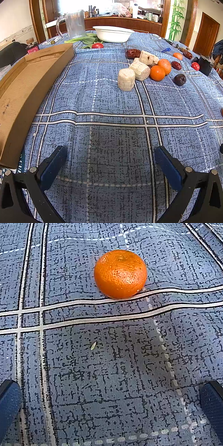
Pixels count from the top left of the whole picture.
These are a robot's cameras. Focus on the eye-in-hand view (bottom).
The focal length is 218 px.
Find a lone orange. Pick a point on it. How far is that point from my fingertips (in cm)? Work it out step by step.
Where the fingertips would meet: at (112, 378), depth ~ 12.9 cm
Lone orange: at (120, 273), depth ~ 12.8 cm
Forward = object depth - fingertip depth = 12.8 - 12.9 = -0.1 cm
Right of the fingertips ~ 0.5 cm
Down from the fingertips ~ -6.4 cm
Distance = sqrt(forward**2 + right**2 + down**2) = sqrt((-0.1)**2 + 0.5**2 + (-6.4)**2) = 6.4 cm
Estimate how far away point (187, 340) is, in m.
0.122
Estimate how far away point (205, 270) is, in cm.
15.2
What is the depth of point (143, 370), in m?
0.117
